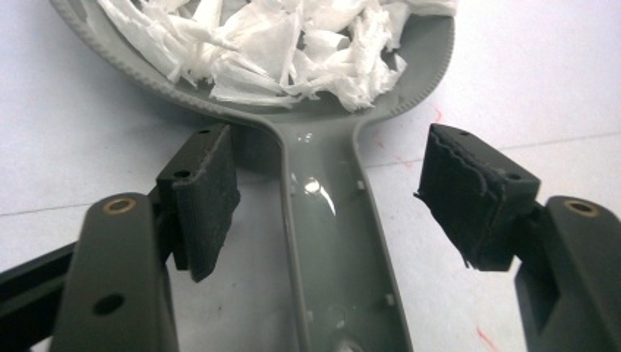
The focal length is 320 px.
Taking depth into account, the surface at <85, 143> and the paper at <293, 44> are 80 millimetres apart.
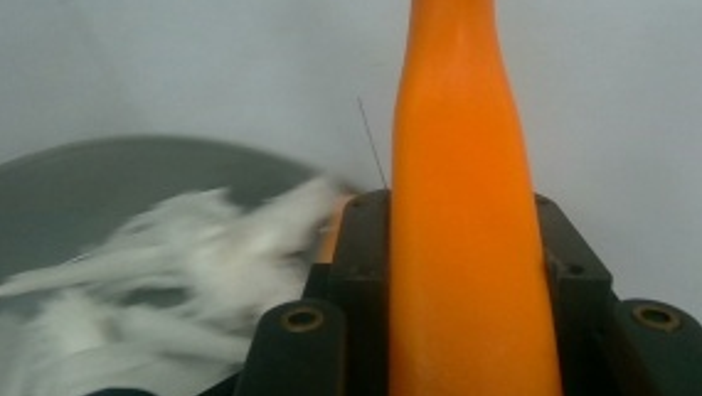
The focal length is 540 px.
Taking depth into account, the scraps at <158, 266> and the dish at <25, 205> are 67 millimetres apart.
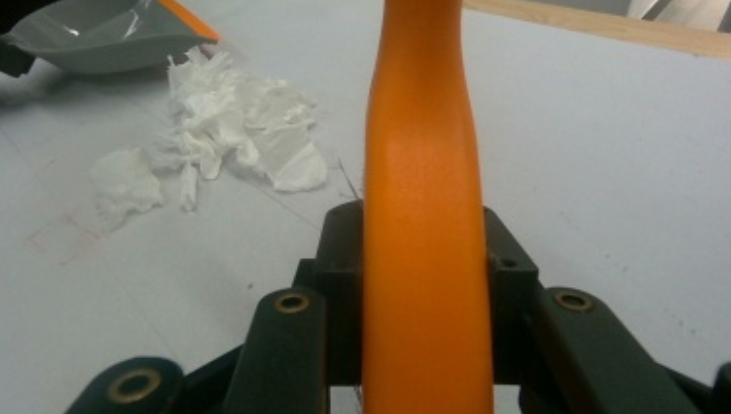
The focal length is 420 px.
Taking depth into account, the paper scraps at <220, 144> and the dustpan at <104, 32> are 295 millimetres apart.
